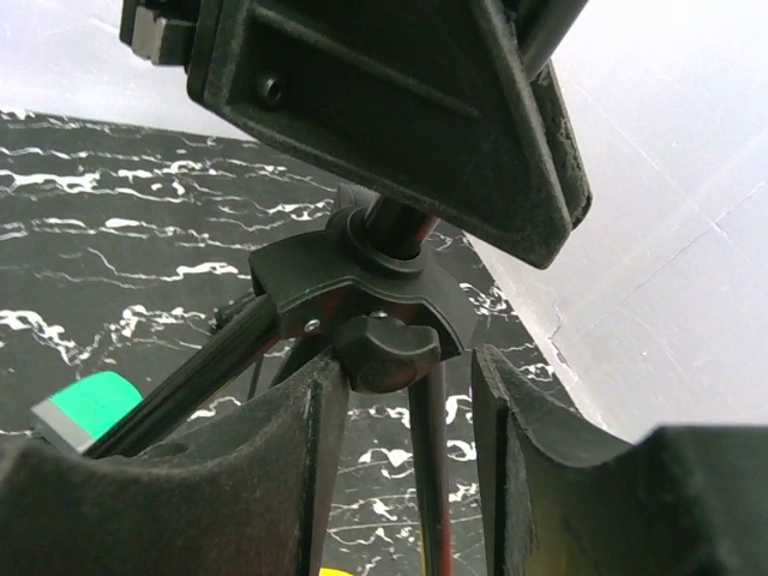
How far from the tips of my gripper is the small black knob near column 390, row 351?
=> The gap is 2.4 centimetres.
